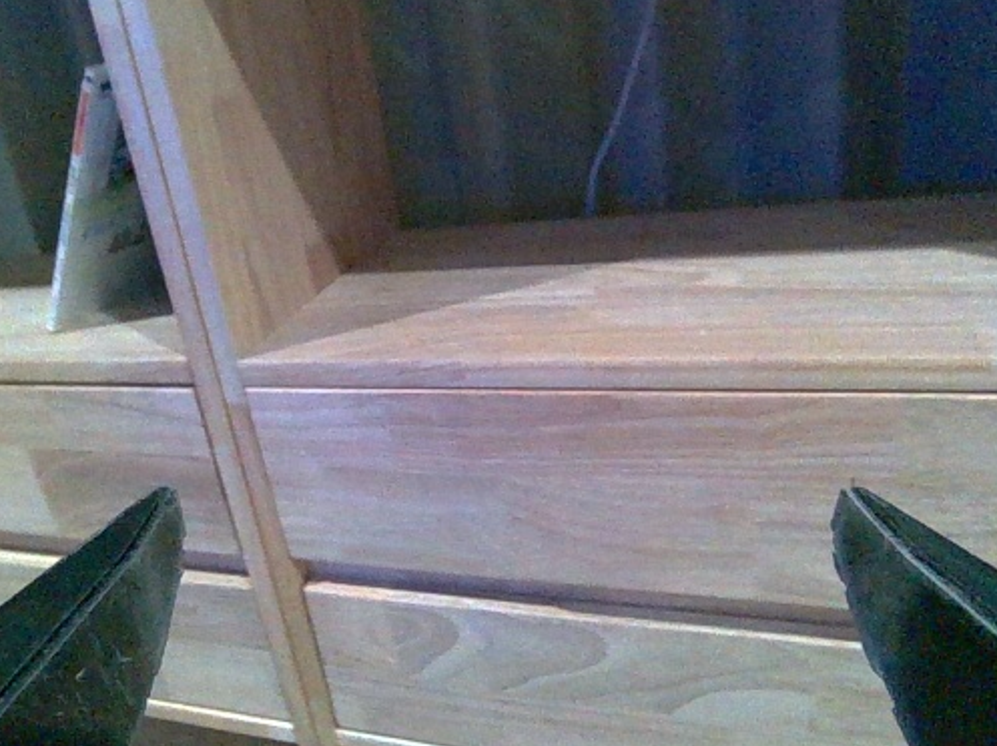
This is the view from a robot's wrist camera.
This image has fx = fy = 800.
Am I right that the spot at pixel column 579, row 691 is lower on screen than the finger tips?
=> yes
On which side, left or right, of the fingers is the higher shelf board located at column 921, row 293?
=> right
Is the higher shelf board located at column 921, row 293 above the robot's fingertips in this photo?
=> yes
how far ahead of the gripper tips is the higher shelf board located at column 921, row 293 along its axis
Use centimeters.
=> 31.1 cm
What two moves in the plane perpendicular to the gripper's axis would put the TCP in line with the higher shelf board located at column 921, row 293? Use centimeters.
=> right by 25.5 cm; down by 12.6 cm
